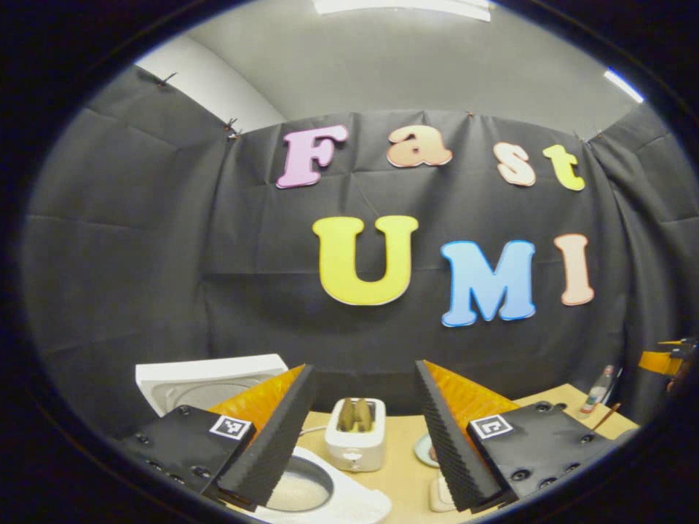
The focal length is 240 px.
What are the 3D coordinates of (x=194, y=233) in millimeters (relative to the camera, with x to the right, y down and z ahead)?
(-620, -128, 779)

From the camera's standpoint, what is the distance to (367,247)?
2.468 feet

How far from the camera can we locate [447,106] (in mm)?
1732

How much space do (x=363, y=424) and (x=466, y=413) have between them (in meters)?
0.491

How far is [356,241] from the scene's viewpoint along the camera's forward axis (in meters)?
0.761

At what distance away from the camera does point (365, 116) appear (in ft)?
2.645

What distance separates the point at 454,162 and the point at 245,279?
3.003 feet

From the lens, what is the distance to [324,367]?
73.1cm

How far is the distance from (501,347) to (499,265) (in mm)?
325

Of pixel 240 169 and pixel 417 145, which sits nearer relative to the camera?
pixel 417 145

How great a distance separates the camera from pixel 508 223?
26.04 inches

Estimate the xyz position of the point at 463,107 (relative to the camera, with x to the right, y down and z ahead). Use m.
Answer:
(1.129, -1.815, 1.666)

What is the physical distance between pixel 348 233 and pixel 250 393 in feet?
2.229

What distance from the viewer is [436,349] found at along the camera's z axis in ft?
2.200

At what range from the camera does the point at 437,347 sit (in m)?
0.670

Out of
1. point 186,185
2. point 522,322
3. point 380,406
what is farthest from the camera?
point 186,185

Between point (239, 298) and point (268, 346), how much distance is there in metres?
0.233

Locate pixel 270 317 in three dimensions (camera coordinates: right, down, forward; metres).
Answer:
(-0.286, 0.225, 0.781)

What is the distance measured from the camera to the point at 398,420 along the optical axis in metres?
0.609

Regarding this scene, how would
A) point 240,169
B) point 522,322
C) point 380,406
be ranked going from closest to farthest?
point 380,406
point 522,322
point 240,169

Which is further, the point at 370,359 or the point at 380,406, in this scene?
the point at 370,359

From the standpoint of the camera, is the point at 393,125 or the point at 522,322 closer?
the point at 522,322

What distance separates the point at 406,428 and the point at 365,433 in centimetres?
27.8
